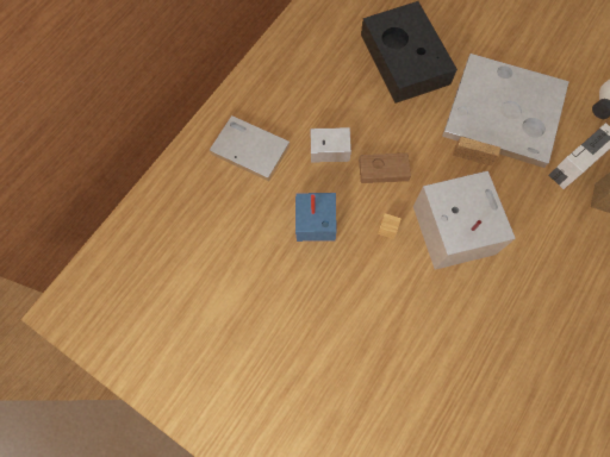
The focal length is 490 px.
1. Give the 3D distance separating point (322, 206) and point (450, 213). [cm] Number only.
18.1
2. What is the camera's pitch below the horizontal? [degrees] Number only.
71
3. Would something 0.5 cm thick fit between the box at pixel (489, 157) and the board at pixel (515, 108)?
Yes.
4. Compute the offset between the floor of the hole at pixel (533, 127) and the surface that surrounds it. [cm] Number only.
1.3
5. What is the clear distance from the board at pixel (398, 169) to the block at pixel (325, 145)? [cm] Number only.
1.5
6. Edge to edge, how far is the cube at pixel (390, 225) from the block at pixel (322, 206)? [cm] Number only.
6.5
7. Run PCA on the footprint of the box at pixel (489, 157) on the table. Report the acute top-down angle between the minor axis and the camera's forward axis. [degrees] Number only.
19
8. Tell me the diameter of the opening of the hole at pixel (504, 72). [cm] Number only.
2.6
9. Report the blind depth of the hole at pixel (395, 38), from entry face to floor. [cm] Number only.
1.6
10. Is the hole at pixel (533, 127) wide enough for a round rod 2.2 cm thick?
Yes.
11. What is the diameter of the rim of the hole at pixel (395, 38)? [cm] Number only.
4.5
